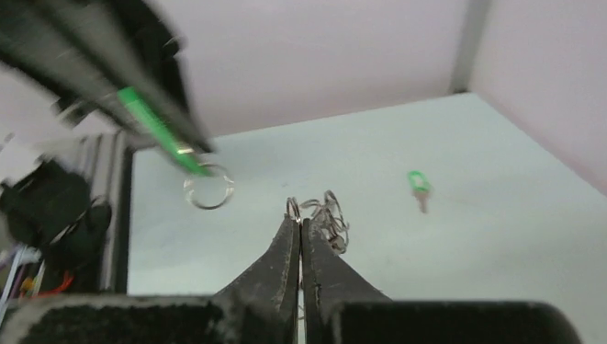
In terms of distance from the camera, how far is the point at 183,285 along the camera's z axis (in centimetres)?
49.3

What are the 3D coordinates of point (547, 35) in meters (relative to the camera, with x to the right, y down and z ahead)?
(0.405, -0.226, 0.655)

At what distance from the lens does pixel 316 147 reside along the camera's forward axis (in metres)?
0.71

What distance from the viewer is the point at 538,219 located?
1.844 feet

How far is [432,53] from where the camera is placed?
843mm

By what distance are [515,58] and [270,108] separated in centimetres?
47.5

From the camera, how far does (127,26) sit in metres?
0.19

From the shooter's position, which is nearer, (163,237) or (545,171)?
(163,237)

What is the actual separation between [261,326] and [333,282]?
0.163 ft

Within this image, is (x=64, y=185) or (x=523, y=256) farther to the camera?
(x=523, y=256)

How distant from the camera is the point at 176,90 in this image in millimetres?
200

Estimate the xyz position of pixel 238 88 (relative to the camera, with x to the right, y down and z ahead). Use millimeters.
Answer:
(-128, -162, 777)

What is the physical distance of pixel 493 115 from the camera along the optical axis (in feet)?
2.55

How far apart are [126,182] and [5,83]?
0.27 metres

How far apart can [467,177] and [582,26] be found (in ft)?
0.91

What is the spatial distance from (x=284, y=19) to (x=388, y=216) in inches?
15.79

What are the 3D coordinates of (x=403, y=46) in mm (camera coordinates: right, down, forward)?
(205, -257, 816)

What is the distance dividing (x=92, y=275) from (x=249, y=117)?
43.5 cm

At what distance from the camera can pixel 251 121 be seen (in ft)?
2.72

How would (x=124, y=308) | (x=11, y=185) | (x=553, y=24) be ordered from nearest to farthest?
(x=124, y=308) → (x=11, y=185) → (x=553, y=24)

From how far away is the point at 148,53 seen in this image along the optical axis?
0.20 meters

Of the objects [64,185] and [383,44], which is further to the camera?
[383,44]

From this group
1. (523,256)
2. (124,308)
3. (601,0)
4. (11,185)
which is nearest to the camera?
(124,308)
